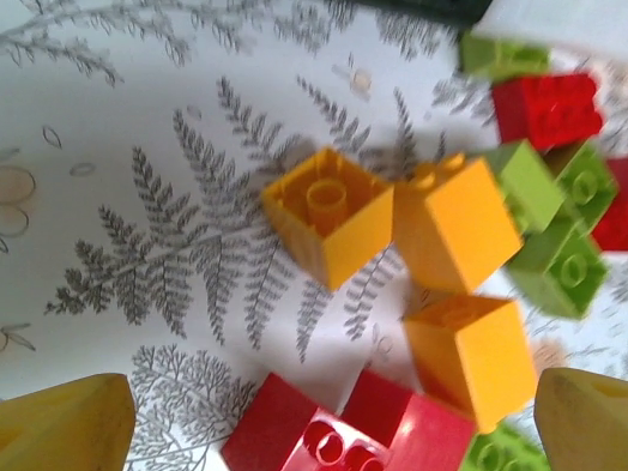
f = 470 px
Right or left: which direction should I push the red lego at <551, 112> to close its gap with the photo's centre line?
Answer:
left
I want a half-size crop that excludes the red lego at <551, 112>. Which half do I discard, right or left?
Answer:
right
